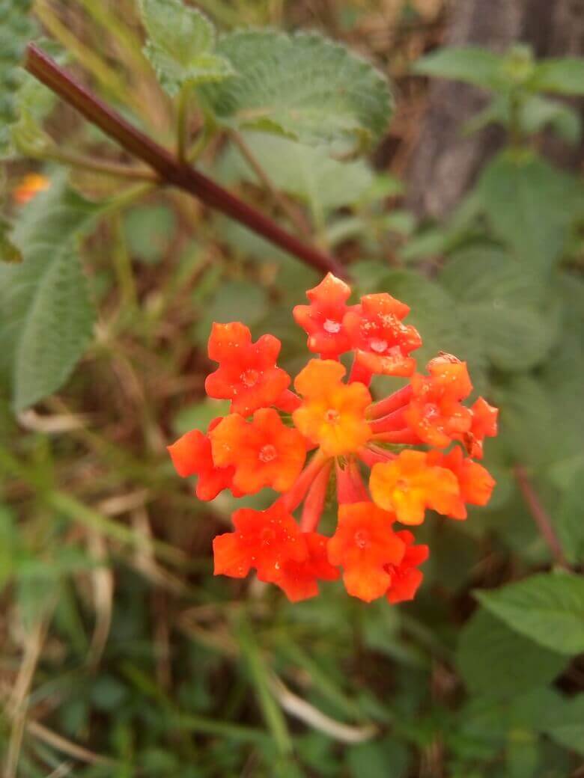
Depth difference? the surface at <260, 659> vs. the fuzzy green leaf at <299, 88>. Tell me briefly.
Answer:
2.3 in farther.
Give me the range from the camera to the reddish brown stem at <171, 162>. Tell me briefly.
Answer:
5.5 in from the camera.
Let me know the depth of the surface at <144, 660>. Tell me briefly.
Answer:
About 8.3 in.
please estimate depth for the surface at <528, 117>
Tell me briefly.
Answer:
Its depth is about 7.2 in.
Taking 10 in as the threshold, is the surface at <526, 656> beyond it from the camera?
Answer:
No.
